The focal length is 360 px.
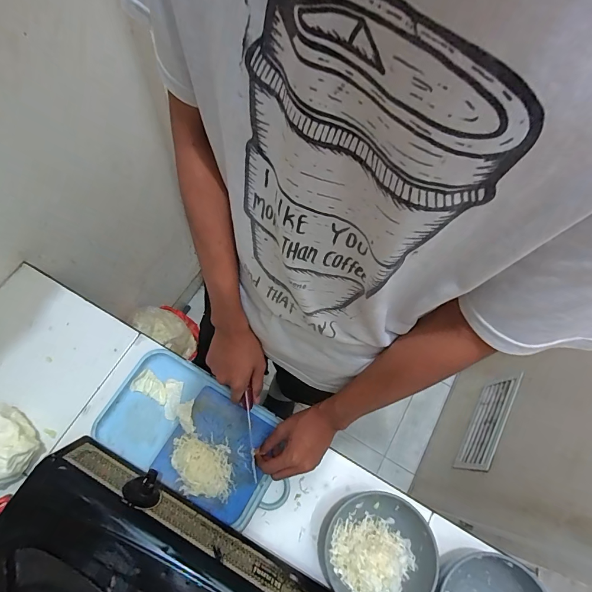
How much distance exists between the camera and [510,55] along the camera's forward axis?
17.7 cm

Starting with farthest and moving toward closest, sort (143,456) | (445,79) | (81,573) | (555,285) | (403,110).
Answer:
(143,456)
(81,573)
(555,285)
(403,110)
(445,79)

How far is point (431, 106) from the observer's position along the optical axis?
20.7 cm

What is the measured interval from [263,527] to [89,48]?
878mm

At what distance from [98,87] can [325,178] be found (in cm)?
66.4

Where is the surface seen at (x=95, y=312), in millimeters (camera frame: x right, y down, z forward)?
(-400, 36, 670)

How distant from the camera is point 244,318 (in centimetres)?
52.7

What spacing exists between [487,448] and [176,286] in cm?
117.9

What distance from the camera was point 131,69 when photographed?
74.2 cm

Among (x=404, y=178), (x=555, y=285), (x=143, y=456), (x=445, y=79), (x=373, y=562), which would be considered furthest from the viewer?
(x=143, y=456)

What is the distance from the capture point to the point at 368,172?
10.62 inches

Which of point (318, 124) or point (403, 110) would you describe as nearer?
point (403, 110)

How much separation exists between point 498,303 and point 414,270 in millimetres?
71

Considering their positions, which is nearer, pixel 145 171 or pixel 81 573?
pixel 81 573

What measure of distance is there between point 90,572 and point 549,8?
63.0cm

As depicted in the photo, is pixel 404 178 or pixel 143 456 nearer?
pixel 404 178

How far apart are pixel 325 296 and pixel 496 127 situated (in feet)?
0.781

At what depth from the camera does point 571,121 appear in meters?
0.186

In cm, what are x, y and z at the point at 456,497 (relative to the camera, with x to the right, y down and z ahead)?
(45.2, 58.0, 100.7)

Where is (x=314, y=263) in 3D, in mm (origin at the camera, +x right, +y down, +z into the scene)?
(16, -31, 375)

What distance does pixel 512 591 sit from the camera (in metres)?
0.514

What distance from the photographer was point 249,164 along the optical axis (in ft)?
1.099

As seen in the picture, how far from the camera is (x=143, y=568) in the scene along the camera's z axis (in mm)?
409
